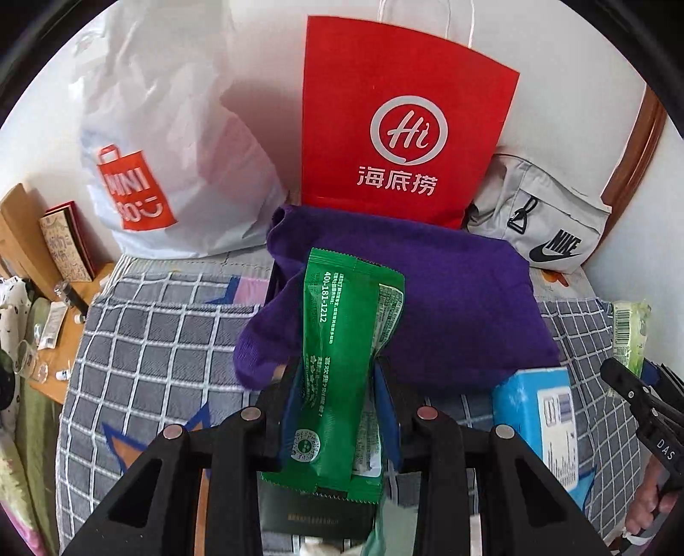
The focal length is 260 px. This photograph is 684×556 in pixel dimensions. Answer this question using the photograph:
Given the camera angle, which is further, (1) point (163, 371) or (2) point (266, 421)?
(1) point (163, 371)

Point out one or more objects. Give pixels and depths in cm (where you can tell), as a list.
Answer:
- white plastic shopping bag (163,149): 15.0 cm
- dark green foil packet (342,325): 11.8 cm
- purple cloth (462,299): 30.0 cm
- red paper bag (402,124): 22.3 cm
- checked bedspread (150,342): 22.6 cm
- wooden bedside table (64,325)

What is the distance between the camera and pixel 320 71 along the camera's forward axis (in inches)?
7.04

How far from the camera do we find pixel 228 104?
273mm

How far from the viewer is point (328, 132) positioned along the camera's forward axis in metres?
0.236

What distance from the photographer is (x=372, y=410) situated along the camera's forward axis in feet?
0.357

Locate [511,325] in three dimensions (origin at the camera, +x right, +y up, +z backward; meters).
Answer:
(0.222, -0.036, -0.284)

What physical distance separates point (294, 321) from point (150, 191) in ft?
0.606

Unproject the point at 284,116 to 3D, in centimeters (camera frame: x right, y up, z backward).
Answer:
(-7.4, 25.2, -30.0)

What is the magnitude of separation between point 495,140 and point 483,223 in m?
0.153

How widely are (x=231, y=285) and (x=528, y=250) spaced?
43.2cm

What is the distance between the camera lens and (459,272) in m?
0.325

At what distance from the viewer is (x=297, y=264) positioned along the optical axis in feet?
0.870

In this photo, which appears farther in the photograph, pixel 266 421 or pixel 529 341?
pixel 529 341

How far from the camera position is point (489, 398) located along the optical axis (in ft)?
0.766

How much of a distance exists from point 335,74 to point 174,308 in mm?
294

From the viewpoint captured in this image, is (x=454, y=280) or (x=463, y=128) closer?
(x=463, y=128)

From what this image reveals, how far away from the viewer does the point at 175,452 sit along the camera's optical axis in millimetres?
54
